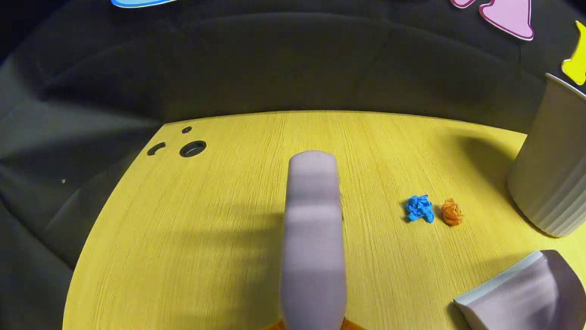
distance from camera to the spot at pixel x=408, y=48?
14 inches
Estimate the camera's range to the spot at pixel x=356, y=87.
17 inches
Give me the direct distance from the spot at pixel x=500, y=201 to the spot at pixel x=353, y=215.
10 inches
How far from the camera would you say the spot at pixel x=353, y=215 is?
11 inches
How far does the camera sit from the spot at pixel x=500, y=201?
11 inches
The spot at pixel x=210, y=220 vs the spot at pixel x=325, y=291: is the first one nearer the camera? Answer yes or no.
no
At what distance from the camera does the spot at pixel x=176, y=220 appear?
12 inches
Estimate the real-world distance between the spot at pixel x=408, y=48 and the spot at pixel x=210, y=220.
18 inches
